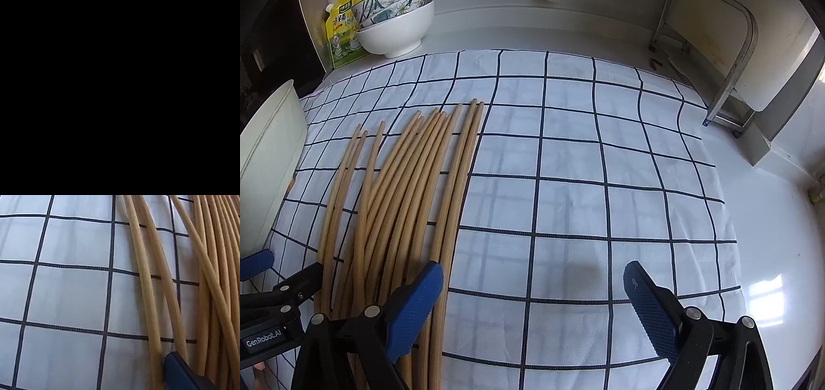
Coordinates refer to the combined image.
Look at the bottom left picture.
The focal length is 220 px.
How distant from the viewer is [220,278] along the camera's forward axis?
0.483ft

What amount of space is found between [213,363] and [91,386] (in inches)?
2.99

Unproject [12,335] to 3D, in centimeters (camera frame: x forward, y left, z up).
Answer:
(11.2, 6.1, -2.5)

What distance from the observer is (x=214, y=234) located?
0.532ft

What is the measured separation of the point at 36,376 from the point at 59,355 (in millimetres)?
18

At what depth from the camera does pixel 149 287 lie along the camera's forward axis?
0.437 ft

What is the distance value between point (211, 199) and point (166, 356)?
5.68 inches

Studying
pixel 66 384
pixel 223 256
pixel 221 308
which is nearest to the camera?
pixel 66 384

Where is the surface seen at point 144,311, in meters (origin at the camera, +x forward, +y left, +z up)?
(0.130, -0.015, -0.011)

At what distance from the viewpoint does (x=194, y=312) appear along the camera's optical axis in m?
0.14

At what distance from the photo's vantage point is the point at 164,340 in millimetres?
127

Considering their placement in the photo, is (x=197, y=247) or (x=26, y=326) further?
(x=197, y=247)

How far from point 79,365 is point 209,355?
0.08 metres

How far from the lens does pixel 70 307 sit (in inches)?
4.86

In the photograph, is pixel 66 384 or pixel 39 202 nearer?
pixel 66 384

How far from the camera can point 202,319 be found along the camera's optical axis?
5.24 inches

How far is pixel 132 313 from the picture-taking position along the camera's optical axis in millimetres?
129
